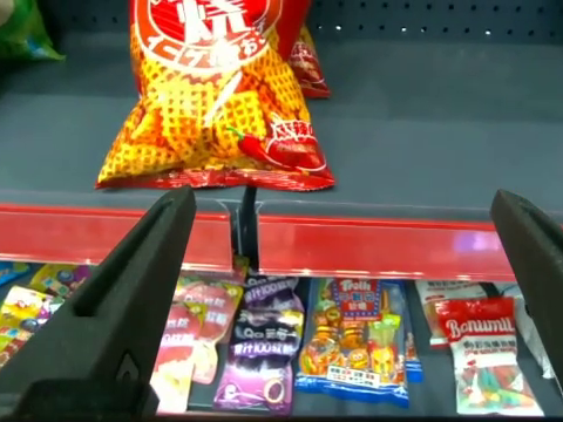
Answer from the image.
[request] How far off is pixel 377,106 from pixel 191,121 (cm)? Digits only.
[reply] 18.6
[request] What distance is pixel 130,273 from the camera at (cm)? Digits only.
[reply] 8.9
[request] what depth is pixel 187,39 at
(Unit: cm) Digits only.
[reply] 23.5
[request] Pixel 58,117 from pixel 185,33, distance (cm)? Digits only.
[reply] 17.1
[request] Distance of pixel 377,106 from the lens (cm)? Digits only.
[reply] 34.6
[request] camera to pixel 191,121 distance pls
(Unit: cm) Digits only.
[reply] 23.1
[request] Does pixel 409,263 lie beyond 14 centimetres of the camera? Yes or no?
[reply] yes
